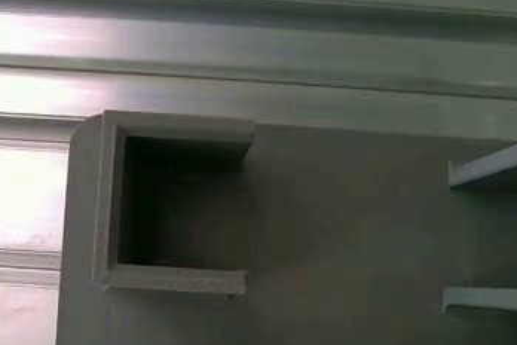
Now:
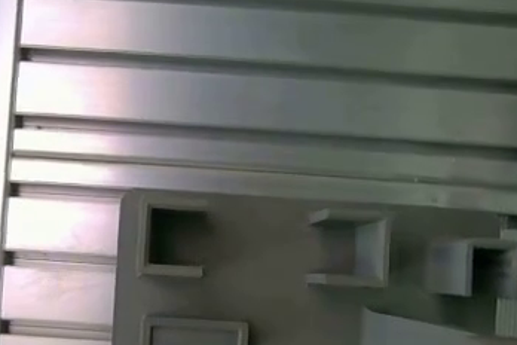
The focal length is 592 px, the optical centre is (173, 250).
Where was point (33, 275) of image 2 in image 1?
out of view
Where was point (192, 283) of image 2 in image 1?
[214, 305]
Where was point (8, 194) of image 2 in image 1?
out of view
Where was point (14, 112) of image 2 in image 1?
out of view
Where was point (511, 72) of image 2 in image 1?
out of view
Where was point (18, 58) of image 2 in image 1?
out of view
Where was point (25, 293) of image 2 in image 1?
out of view
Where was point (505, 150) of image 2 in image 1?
out of view
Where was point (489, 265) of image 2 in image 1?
out of view
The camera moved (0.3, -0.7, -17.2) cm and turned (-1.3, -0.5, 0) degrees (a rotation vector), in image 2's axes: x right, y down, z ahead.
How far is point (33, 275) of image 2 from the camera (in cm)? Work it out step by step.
Same point in image 1: out of view, so can't triangulate
Depth ≈ 34.3 cm
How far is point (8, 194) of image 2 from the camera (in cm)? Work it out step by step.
Same point in image 1: out of view, so can't triangulate
Depth ≈ 34.6 cm
